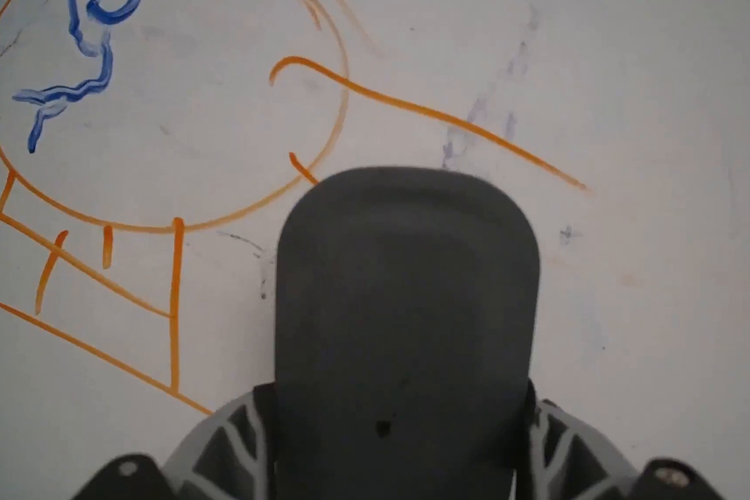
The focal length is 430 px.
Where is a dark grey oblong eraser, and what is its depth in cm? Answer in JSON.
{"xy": [407, 269], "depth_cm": 9.1}
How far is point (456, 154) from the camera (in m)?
0.11
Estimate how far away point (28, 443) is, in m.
0.14
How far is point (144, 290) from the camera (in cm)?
12.3
